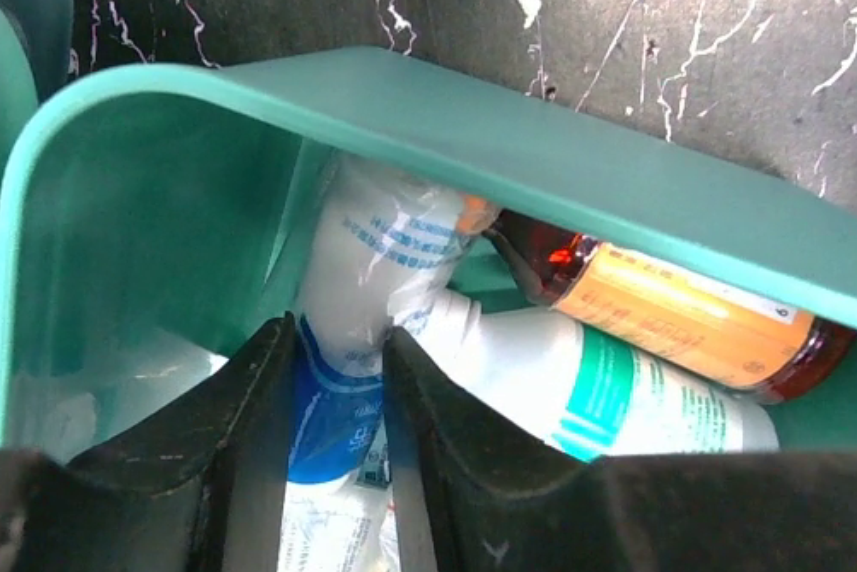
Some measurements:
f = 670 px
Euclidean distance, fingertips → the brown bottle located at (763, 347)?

9.3 centimetres.

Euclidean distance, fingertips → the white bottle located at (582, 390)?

6.0 centimetres.

